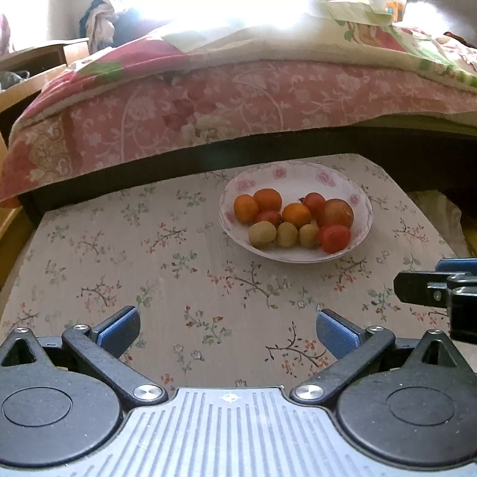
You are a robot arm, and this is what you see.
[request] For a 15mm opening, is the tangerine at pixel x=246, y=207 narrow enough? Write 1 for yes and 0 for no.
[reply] 0
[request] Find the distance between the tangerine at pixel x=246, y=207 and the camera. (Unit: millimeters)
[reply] 312mm
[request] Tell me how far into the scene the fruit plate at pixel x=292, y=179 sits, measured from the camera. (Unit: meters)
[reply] 0.370m
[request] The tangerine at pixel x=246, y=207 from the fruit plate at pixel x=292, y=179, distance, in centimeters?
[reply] 10.4cm
